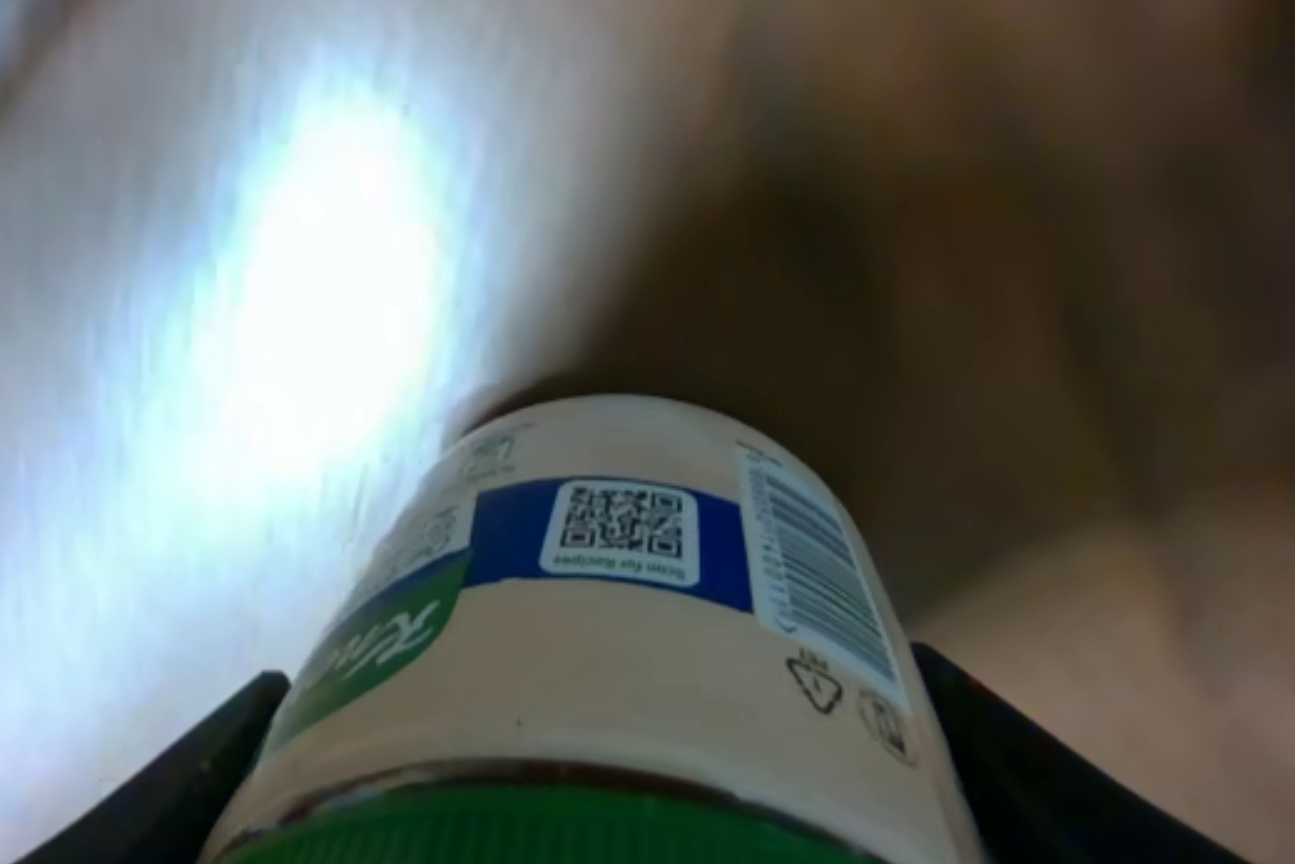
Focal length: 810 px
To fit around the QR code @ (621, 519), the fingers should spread 1.1 cm.
